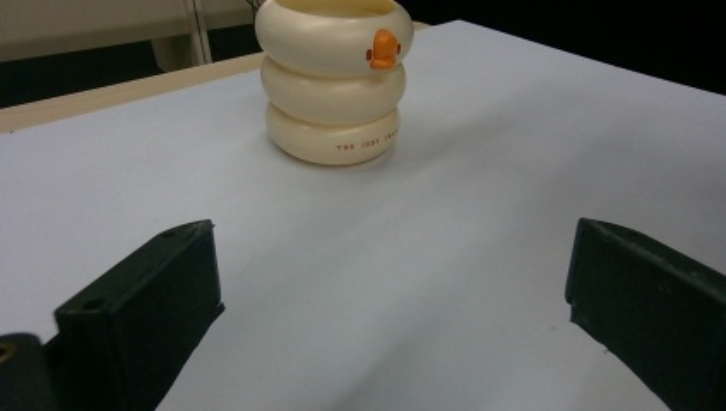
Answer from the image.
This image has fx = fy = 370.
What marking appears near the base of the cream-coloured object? A line of small reddish-brown lettering appears near its base.
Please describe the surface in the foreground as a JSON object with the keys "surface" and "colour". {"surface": "tabletop", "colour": "white"}
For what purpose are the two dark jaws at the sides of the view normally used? They are normally used to grip and hold objects.
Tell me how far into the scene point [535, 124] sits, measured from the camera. ~346 millimeters
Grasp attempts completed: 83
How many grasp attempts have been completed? 83 grasp attempts
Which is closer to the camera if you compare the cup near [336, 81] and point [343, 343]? point [343, 343]
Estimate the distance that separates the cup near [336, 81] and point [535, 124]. ~211 millimeters
